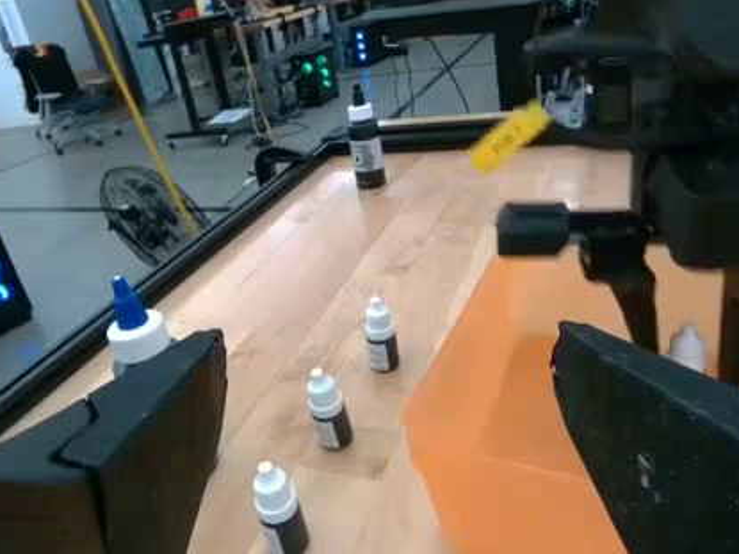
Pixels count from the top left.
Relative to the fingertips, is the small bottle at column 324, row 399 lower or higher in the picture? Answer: In the picture, the small bottle at column 324, row 399 appears lower than the fingertips.
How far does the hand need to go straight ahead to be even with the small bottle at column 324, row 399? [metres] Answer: Around 0.156 m forward.
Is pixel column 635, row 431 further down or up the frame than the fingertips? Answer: Pixel column 635, row 431 is further down in the frame.
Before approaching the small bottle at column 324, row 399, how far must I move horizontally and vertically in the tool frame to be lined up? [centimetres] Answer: It's 1.5 cm left and 12.5 cm down in the gripper's frame.
